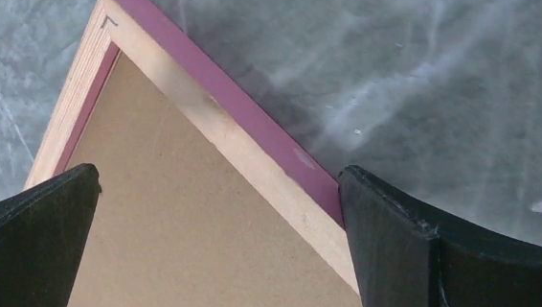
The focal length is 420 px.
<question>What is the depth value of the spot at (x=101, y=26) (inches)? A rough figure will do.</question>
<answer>I'd say 7 in.</answer>
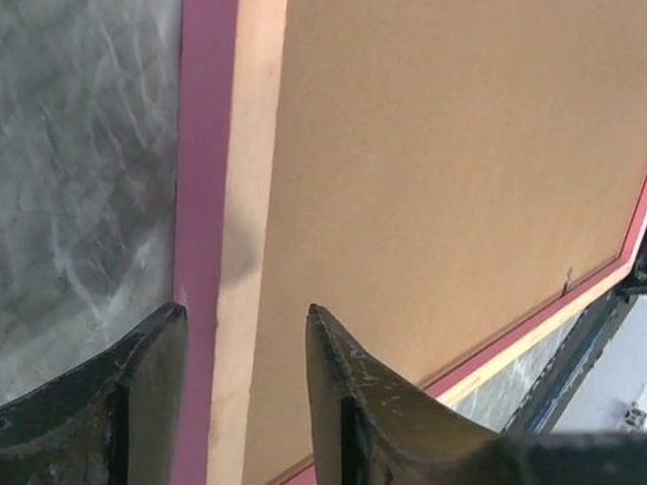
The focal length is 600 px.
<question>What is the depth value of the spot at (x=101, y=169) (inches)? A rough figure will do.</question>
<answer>I'd say 5 in.</answer>
